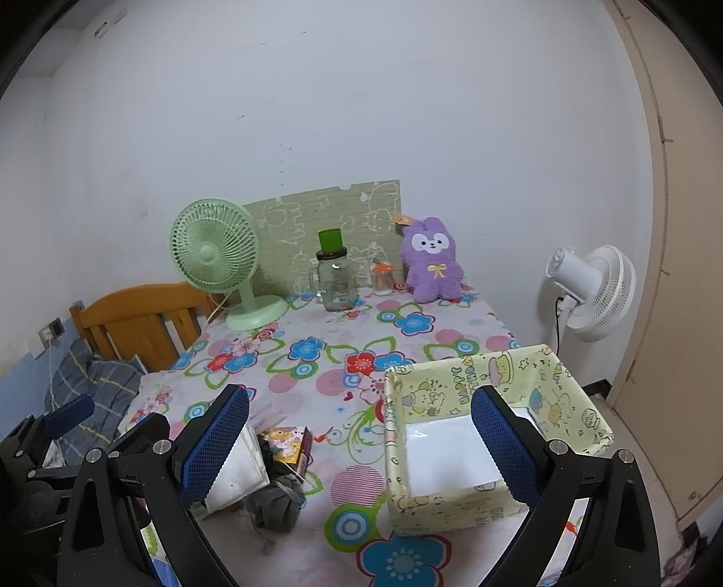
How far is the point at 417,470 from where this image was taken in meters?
0.26

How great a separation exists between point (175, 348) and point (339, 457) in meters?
0.89

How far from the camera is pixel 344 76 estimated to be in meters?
0.53

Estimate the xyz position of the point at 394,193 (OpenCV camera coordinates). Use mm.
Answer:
(90, -299, 668)

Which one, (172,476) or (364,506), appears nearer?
(172,476)

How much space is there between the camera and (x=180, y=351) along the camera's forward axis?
88.9 centimetres

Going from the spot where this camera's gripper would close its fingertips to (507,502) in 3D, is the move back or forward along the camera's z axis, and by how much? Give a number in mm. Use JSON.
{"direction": "forward", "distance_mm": 29}

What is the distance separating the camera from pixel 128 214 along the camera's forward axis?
2.170ft

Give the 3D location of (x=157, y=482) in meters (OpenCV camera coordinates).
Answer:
(-0.052, 0.045, 0.047)

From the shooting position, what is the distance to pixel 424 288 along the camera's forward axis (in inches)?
24.34

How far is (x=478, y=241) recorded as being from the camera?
713 mm

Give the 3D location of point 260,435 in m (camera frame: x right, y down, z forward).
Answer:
(-0.110, 0.140, 0.273)

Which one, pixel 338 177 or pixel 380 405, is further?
pixel 338 177

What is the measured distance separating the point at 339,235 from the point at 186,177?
20.13 inches

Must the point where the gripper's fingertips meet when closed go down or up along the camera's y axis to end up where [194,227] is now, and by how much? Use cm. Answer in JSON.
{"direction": "up", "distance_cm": 20.5}

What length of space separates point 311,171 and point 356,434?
61.5 centimetres

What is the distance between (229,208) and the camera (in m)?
0.49

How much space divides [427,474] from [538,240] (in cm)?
75.5

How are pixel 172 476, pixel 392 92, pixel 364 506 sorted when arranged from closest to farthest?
pixel 172 476
pixel 364 506
pixel 392 92

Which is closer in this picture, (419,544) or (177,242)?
(419,544)

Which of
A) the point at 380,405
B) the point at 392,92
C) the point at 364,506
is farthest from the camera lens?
the point at 392,92

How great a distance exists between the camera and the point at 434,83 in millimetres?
527

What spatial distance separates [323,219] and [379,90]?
1.264 feet

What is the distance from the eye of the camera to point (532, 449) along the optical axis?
64 mm

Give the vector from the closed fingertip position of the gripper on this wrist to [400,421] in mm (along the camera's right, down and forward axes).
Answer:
(40, 77, 134)

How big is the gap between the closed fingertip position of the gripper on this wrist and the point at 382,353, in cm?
35.4

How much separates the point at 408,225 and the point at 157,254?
79.1 centimetres
